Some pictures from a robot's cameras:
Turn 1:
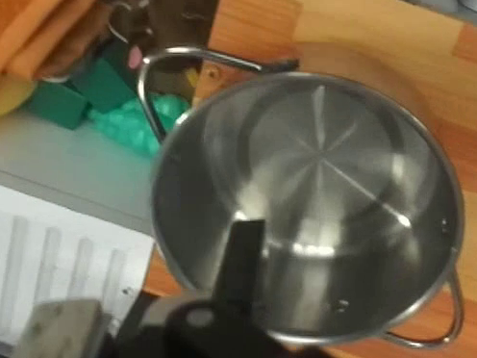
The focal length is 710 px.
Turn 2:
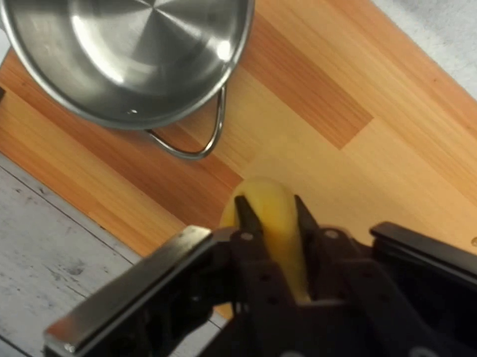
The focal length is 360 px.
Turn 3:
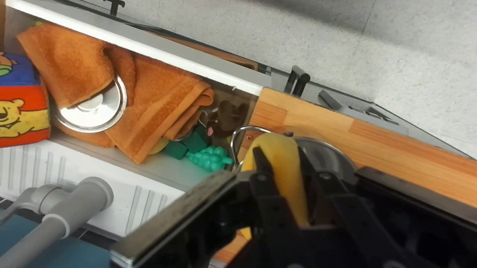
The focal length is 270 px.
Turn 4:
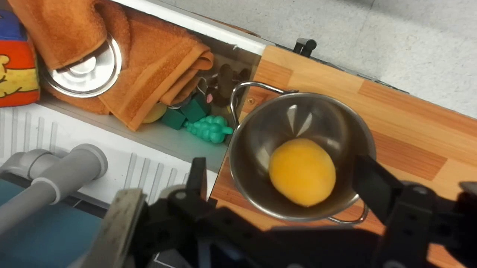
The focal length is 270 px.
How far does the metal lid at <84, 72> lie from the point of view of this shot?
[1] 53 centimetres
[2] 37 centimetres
2
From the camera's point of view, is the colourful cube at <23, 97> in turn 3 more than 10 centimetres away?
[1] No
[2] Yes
2
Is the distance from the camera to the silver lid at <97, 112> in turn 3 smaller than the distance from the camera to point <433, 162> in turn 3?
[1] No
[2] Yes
1
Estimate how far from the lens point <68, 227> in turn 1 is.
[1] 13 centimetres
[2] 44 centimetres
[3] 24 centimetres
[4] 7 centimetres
2
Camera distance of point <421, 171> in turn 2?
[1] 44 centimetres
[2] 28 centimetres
2
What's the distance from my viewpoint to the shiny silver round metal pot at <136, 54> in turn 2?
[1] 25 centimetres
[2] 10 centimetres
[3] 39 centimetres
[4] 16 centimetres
1
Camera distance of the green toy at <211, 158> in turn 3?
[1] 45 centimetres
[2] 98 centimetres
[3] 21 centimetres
1
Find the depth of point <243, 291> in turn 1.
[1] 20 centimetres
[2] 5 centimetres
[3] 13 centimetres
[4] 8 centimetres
3
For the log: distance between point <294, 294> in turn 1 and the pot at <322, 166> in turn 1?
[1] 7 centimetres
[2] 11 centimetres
1
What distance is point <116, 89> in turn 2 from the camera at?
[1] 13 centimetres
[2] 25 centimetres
2
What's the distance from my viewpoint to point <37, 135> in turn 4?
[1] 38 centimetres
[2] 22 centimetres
1
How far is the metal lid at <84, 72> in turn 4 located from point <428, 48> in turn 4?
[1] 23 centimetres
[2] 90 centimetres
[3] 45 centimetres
2
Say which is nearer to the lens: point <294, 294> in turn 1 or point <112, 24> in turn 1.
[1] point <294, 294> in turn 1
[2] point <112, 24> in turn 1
1
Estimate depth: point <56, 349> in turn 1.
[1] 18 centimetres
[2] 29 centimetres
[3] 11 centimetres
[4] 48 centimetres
3
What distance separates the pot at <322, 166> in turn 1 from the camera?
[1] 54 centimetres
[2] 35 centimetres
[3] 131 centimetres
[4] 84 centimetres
2
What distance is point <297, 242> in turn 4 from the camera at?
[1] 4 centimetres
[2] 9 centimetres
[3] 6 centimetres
2
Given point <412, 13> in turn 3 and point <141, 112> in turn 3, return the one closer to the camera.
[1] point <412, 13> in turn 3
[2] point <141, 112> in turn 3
2
